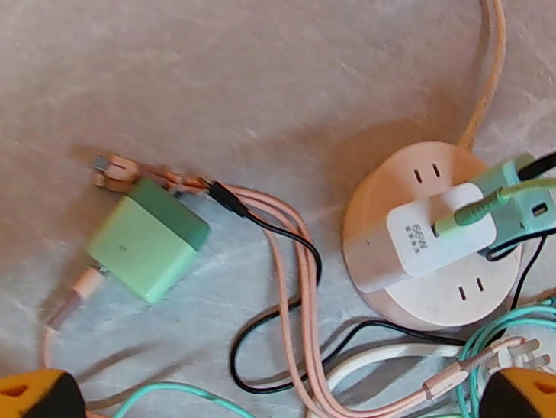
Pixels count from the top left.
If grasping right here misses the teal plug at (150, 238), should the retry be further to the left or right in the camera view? Left
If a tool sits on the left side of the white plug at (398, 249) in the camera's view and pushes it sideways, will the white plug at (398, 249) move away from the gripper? Yes
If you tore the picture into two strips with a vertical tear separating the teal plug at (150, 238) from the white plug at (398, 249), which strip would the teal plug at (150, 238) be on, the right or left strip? Left
